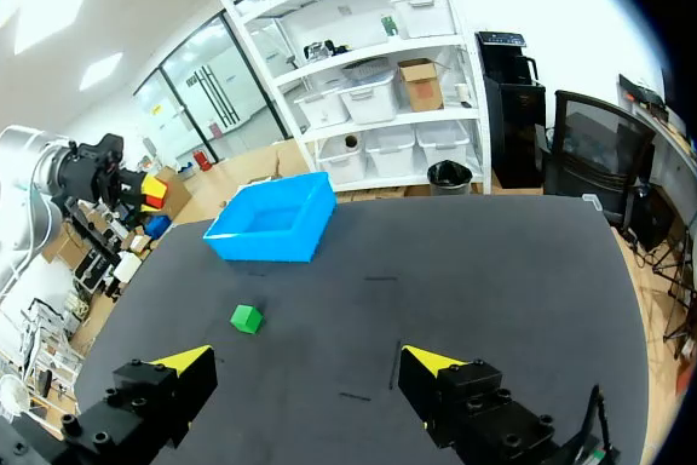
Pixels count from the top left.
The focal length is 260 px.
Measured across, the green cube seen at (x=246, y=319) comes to 5 cm.
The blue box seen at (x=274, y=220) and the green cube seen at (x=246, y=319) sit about 26 cm from each other.
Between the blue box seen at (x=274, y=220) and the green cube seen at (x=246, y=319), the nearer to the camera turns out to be the green cube.
